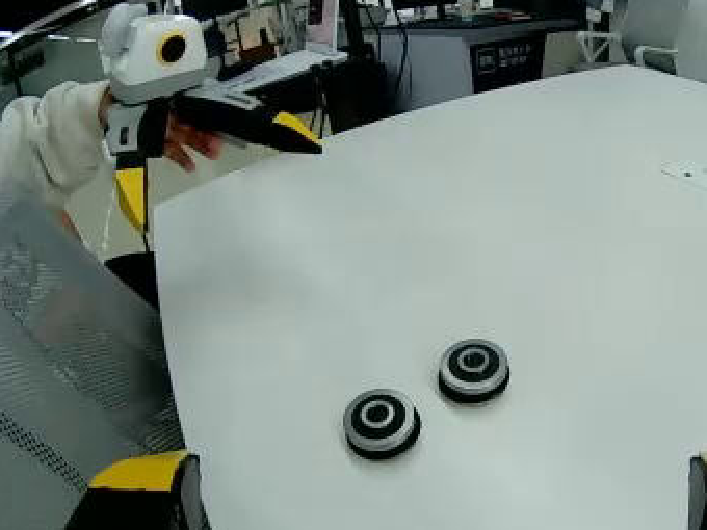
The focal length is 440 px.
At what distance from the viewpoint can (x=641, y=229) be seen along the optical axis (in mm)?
327

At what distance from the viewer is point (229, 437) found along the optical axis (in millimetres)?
267

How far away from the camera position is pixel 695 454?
16.2 centimetres

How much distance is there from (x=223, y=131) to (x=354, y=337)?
0.587 feet

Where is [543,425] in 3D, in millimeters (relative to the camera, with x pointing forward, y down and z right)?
(215, 89, 101)

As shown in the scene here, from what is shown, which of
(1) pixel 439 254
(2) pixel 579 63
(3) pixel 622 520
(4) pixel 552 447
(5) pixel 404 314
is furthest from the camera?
(2) pixel 579 63

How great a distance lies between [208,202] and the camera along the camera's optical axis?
631 millimetres

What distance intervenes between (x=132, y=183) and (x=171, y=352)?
0.149 metres

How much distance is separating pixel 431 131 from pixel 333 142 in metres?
0.169

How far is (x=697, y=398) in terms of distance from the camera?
187 millimetres

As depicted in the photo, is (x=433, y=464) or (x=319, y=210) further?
(x=319, y=210)

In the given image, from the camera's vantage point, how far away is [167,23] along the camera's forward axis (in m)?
0.252

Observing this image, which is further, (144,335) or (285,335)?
(144,335)

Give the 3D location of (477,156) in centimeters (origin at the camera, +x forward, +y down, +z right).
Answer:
(53.0, -13.7, 15.4)

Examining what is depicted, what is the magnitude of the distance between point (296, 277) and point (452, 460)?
0.234 metres

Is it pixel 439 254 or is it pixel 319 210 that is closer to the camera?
pixel 439 254

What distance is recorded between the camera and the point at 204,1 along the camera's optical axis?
3.159 metres

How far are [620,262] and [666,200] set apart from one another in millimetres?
127

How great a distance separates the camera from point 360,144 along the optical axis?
0.675 m

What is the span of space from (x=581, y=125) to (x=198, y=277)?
0.546 m

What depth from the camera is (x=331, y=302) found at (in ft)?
1.174

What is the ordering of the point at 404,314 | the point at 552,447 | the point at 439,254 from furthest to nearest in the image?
the point at 439,254, the point at 404,314, the point at 552,447

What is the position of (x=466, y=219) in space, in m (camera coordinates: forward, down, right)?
(0.412, -0.044, 0.108)
